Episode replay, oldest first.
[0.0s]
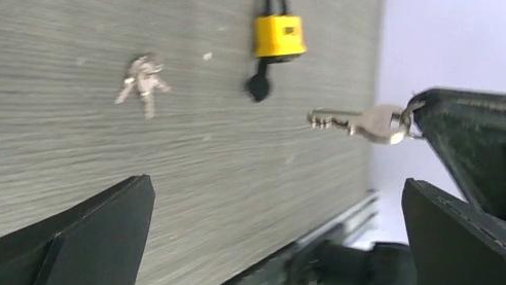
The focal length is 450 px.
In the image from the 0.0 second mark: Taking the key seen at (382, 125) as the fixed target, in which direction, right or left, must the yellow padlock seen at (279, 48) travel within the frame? right
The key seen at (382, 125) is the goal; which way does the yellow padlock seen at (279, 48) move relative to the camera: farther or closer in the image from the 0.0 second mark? closer
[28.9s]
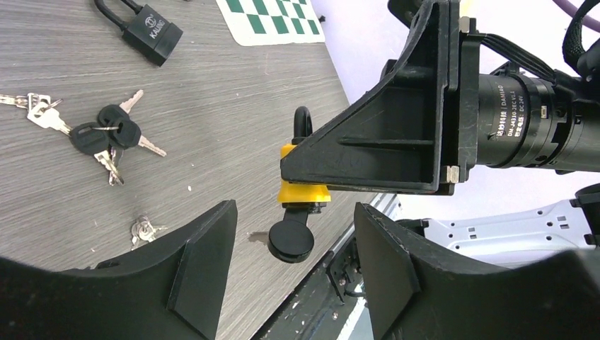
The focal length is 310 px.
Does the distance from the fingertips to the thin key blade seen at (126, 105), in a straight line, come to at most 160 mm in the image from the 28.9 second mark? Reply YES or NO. NO
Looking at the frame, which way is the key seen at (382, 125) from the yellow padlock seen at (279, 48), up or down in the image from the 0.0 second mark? down
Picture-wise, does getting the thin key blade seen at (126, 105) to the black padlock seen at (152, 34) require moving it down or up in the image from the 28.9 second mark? up
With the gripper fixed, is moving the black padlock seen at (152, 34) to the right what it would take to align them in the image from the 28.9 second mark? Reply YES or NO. YES
